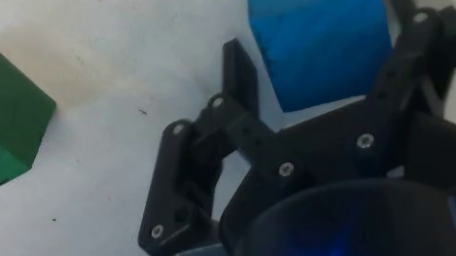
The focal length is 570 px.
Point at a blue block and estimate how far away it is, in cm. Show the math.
Position in the image: (318, 13)
Opposite edges: (258, 43), (383, 2)
Apparent size = √((383 − 258)² + (43 − 2)²) = 132 px
True size ≈ 4.8 cm
Distance = focal length × true size / apparent size = 570 × 4.8 / 132 = 20.7 cm
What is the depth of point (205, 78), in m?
0.295
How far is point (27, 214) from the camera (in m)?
0.367
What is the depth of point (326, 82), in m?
0.231
